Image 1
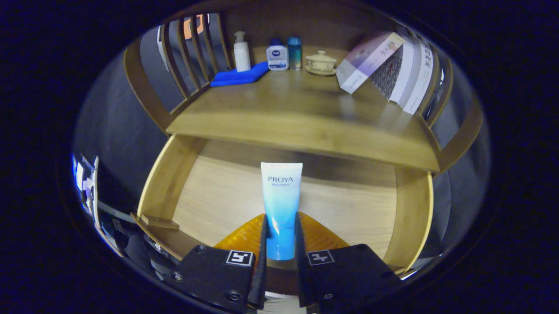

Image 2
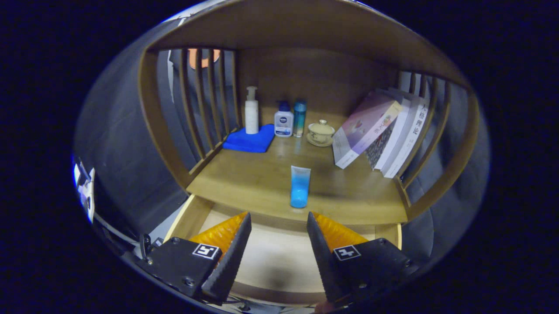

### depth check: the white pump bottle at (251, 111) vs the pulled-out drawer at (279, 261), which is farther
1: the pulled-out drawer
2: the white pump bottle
2

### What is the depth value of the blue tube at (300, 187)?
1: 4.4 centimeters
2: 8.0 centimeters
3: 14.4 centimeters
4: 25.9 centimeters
4

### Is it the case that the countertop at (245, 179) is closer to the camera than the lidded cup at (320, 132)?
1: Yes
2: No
1

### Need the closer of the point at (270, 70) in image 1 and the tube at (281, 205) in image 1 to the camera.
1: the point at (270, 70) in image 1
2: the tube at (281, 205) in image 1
2

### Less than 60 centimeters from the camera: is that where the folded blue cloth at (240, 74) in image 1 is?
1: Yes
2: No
1

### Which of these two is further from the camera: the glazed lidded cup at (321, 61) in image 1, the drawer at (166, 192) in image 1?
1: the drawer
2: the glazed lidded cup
2

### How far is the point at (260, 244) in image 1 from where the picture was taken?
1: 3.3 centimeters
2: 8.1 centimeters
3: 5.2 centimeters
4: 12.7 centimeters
2

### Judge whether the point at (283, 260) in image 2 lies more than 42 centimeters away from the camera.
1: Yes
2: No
2

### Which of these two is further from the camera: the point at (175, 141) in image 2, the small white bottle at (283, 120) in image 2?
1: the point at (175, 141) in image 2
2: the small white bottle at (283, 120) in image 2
1

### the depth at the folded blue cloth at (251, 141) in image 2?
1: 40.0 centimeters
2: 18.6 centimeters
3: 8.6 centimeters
1

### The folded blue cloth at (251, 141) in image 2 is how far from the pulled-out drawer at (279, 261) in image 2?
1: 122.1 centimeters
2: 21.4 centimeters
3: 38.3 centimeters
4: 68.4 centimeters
3

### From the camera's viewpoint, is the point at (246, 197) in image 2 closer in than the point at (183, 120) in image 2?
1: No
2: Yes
2

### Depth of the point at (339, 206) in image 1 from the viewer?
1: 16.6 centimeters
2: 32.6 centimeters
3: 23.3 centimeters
3

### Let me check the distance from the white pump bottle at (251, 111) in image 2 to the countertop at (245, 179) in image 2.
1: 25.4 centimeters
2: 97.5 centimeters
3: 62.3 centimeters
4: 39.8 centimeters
1

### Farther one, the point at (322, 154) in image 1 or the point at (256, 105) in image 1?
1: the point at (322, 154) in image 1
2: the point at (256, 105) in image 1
2

